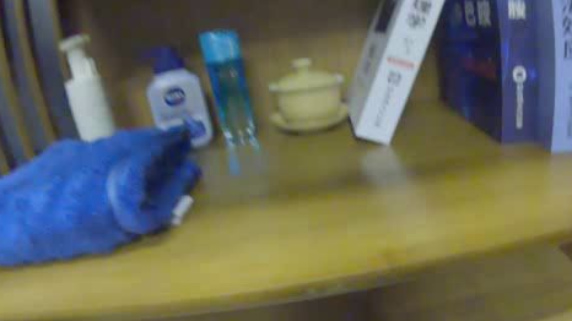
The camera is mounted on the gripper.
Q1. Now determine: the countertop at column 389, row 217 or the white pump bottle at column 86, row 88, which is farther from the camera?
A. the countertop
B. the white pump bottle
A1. B

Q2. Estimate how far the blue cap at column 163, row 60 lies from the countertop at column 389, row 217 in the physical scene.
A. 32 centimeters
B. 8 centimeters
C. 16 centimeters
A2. A

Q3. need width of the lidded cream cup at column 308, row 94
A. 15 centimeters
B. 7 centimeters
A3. B

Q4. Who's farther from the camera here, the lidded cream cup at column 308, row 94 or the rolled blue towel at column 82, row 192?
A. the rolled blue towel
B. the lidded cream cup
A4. B

